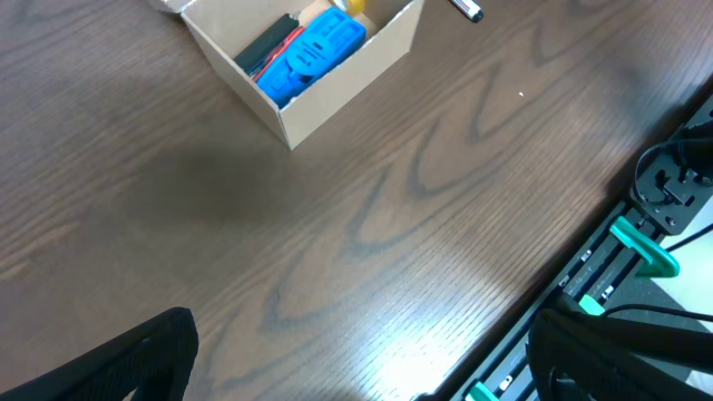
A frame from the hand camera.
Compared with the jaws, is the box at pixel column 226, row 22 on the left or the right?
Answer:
left
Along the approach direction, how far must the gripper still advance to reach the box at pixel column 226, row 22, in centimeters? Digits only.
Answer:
34.9
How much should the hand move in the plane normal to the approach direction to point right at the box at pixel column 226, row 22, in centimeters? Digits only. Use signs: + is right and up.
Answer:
(-13.9, 7.4)
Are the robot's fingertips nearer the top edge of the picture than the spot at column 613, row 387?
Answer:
yes
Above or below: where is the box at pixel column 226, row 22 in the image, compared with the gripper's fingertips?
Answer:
above
